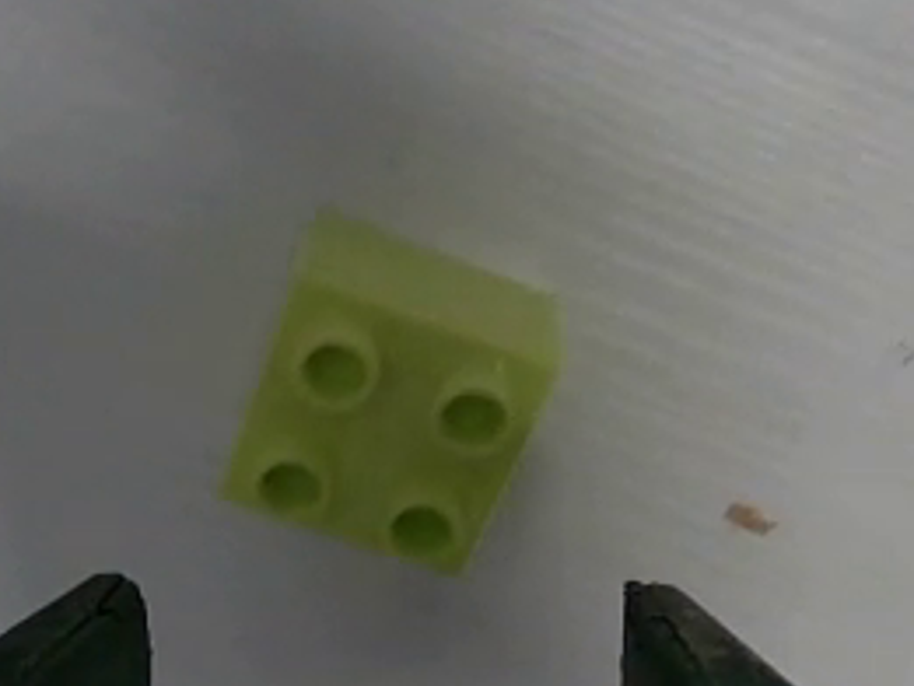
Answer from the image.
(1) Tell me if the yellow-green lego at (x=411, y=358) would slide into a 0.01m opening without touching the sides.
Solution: No.
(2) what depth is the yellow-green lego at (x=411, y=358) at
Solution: 15.4cm.
